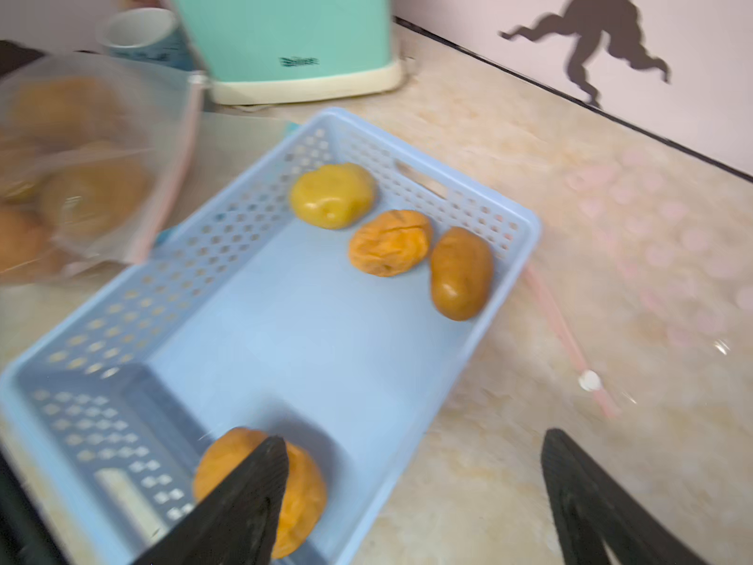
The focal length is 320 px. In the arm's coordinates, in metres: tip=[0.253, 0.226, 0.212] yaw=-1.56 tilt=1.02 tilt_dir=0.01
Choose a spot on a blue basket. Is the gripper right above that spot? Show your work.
Blue basket: pixel (249, 332)
Where the gripper would land: (414, 473)
Gap right in the picture ≈ -0.164 m
Gap up in the picture ≈ 0.108 m
Picture right, in the arm's axes = (cos(yaw), sin(yaw)) = (cos(-1.56), sin(-1.56)) = (0.011, -1.000)
Picture up, in the arm's axes = (-sin(yaw), cos(yaw)) = (1.000, 0.011)
Move = gap right * picture right + gap up * picture up = -0.164 * (0.011, -1.000) + 0.108 * (1.000, 0.011) = (0.106, 0.165) m
New position = tip + move = (0.253, 0.226) + (0.106, 0.165) = (0.359, 0.391) m
Length of the move = sqrt(0.106^2 + 0.165^2) = 0.196 m
Lined up (within 0.02 m)? 0.196 >= 0.02, so no
